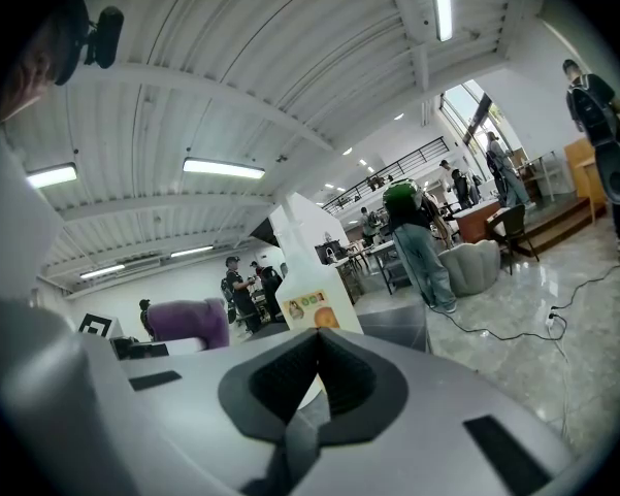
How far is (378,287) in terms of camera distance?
2.700m

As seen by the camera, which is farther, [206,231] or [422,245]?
[206,231]

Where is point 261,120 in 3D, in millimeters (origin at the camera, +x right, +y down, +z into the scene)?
(-659, -1696, 1704)

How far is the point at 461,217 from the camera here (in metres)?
1.442

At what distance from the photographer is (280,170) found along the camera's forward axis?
2.992 metres

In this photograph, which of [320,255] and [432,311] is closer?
[432,311]

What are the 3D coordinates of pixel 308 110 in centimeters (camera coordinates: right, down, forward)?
(-3.8, -195.3, 181.1)

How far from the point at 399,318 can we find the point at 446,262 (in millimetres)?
1408

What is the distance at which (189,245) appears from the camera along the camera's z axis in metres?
3.736

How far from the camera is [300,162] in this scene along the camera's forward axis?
117.17 inches

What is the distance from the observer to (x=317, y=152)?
2826 millimetres

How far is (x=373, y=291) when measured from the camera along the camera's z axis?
2.737m

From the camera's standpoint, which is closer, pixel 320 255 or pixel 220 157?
pixel 220 157

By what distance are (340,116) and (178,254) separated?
15.504ft

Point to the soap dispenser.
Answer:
[306, 282]

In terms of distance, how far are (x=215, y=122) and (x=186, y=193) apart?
146.5 centimetres

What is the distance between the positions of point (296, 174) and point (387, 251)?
7.930ft

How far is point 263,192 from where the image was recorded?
3.521 meters
